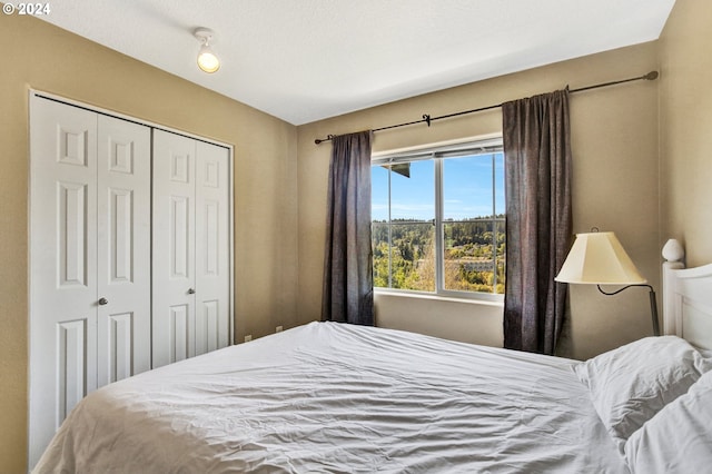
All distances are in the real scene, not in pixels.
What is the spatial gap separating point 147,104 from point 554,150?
2.84 metres

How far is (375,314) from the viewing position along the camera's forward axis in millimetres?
3137

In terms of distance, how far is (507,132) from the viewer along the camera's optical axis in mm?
2473

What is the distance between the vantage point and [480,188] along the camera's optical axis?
277 centimetres

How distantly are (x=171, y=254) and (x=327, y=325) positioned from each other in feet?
4.22

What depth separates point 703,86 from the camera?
58.4 inches

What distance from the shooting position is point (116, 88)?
224cm

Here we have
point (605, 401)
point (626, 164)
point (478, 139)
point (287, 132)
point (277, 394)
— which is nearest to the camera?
point (605, 401)

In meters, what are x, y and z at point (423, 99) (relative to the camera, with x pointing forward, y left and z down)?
(2.93, -0.58, -1.18)

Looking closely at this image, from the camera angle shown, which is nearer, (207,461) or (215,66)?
(207,461)

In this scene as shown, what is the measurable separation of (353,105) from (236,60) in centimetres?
114

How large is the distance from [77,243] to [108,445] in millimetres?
1381

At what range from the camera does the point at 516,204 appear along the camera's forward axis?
8.02 ft

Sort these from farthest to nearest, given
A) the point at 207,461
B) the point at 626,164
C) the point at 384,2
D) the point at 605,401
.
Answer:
the point at 626,164, the point at 384,2, the point at 605,401, the point at 207,461

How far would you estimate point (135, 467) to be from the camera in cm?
107

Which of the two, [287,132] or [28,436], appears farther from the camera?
[287,132]

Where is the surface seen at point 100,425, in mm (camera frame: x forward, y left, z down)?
(1229, 925, 683)

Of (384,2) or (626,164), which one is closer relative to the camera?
(384,2)

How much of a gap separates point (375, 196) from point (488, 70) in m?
1.39

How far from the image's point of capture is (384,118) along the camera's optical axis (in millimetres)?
3139

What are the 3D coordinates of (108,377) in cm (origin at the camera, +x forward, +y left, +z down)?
(216, 158, 90)

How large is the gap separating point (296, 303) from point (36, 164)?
7.76 feet

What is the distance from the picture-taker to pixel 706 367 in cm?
111
